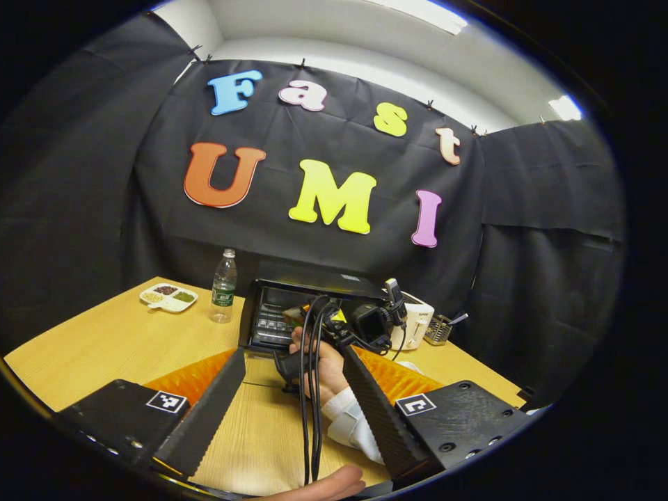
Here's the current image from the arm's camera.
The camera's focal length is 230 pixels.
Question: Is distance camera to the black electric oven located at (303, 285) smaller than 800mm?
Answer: yes

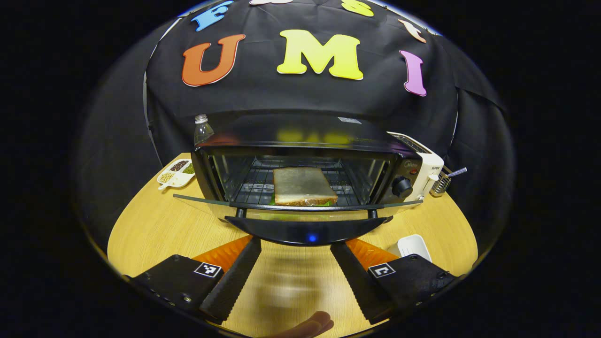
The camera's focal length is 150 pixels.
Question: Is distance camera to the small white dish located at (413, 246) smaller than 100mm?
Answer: no

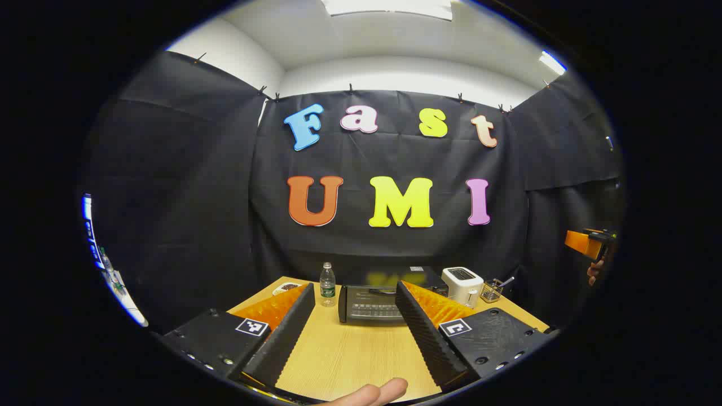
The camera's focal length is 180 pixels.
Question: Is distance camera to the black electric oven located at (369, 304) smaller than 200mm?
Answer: no

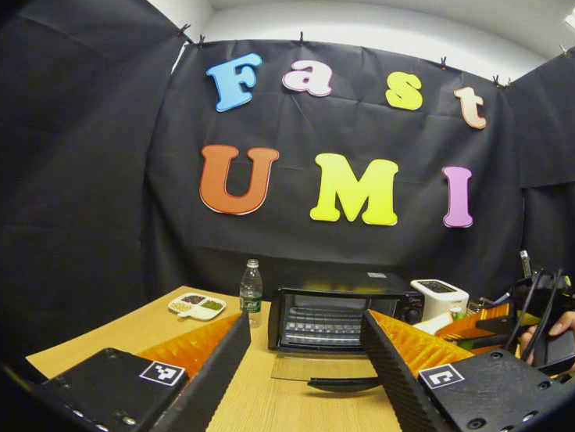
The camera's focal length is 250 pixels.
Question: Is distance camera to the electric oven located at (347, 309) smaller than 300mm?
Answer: no

